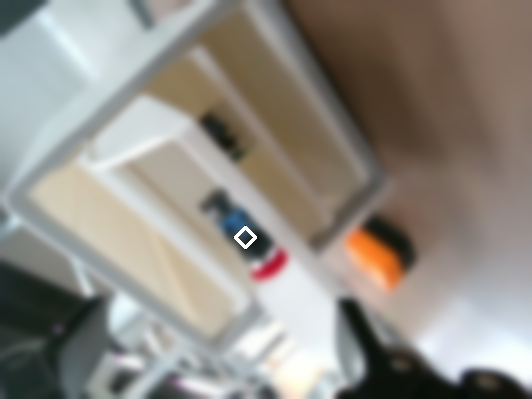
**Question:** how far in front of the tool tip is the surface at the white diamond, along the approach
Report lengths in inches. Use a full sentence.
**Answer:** Ignoring sideways offset, the surface at the white diamond is ahead of the fingertips along the approach axis by 5.6 inches.

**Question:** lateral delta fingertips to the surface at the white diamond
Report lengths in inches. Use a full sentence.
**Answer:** The left/right gap between the gripper fingers and the surface at the white diamond measures 0.4 inches right.

